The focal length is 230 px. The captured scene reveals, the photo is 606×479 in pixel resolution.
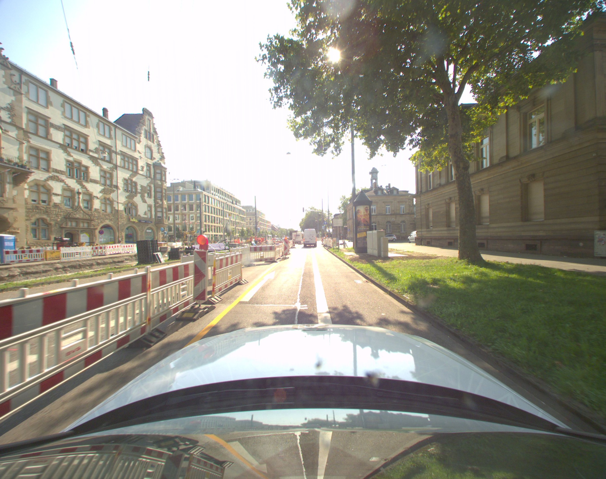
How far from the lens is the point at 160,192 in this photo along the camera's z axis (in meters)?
42.2

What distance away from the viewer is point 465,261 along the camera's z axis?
8821mm

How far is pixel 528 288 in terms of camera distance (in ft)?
16.6

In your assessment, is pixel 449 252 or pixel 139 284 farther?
pixel 449 252

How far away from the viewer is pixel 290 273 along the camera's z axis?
9.48m

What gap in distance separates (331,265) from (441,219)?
14.0 meters

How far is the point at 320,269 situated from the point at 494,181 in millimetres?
13037

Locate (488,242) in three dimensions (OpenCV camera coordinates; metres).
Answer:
(12.13, 0.28, 15.17)

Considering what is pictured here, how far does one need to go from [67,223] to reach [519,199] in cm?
4240

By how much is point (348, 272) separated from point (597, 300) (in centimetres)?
661

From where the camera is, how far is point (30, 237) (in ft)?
75.3

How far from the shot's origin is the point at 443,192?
2021 centimetres

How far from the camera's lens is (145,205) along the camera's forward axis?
39.4 metres

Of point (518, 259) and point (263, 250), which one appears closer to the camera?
point (518, 259)

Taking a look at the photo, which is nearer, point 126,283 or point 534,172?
point 126,283

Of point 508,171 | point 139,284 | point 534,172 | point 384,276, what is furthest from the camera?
point 508,171

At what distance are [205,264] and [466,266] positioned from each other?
27.6 ft

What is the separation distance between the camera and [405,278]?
268 inches

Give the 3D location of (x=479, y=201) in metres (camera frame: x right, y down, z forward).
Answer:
(12.28, -2.60, 16.15)

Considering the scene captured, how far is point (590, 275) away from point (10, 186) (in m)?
37.5

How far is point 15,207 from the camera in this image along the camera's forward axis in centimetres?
2149

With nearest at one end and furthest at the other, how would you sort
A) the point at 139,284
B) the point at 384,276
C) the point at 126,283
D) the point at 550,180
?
the point at 126,283
the point at 139,284
the point at 384,276
the point at 550,180

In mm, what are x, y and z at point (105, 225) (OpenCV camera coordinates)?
(-28331, -1727, 31760)
